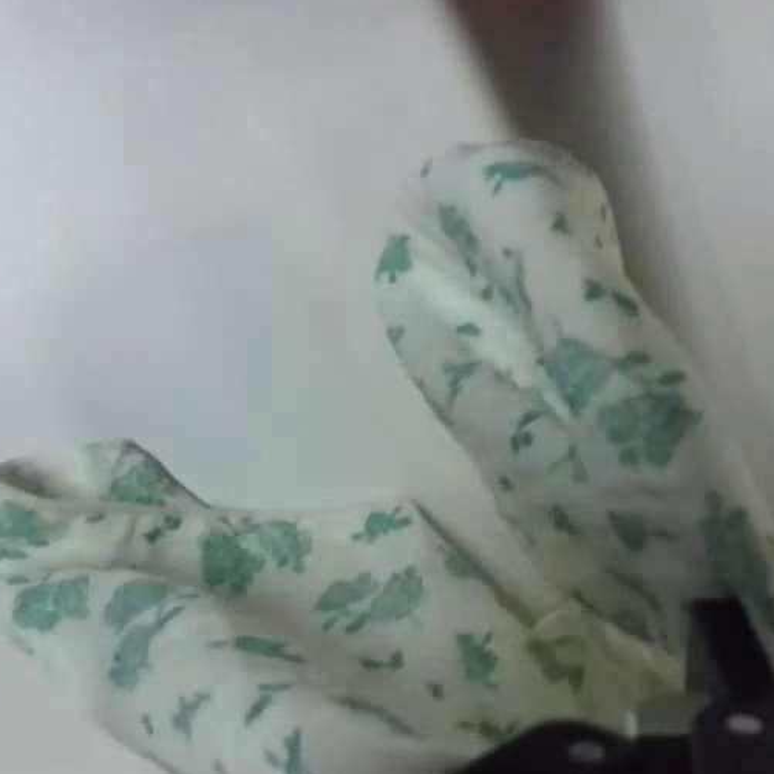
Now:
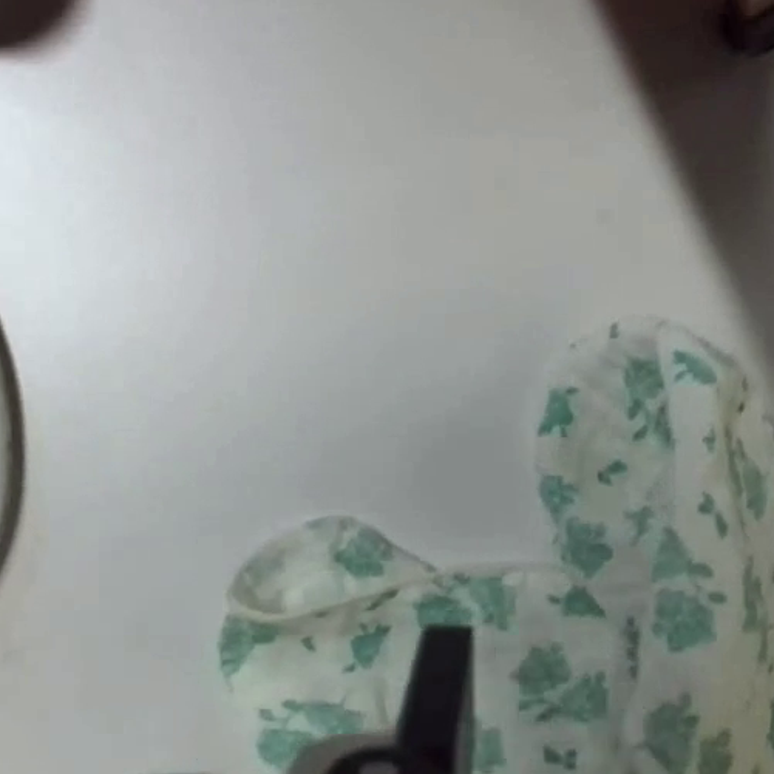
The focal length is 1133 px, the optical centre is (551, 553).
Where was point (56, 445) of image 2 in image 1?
out of view
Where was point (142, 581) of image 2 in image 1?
out of view
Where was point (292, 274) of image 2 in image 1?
[19, 187]
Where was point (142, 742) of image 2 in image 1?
out of view
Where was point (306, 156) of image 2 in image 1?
[22, 41]
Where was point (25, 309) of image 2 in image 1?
out of view
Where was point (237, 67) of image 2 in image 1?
out of view
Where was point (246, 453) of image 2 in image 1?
out of view
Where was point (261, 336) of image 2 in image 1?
out of view
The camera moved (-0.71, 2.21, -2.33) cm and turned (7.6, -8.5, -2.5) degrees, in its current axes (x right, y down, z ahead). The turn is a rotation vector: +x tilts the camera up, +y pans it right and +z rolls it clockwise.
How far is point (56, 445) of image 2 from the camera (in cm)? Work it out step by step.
In image 1: out of view, so can't triangulate
Depth ≈ 27.6 cm
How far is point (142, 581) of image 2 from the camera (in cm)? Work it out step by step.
In image 1: out of view, so can't triangulate
Depth ≈ 28.5 cm
